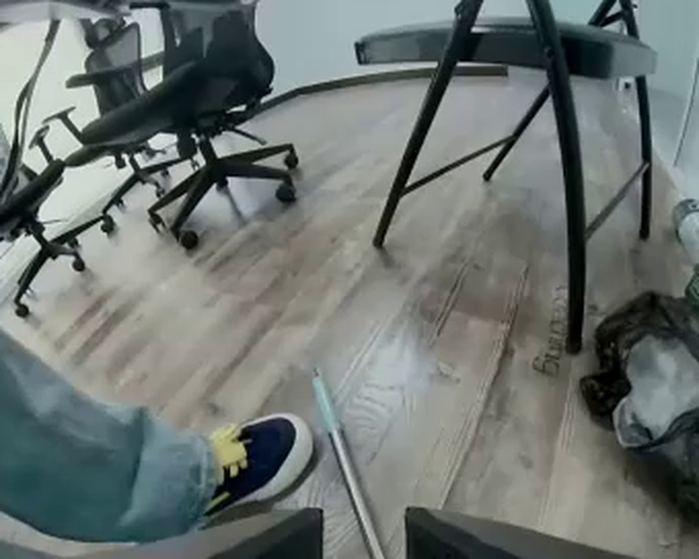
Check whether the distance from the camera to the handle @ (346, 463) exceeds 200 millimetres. yes
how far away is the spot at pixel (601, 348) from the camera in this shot 368 millimetres
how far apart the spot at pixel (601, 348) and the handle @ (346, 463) 404 millimetres
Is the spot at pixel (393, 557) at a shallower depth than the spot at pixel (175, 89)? yes
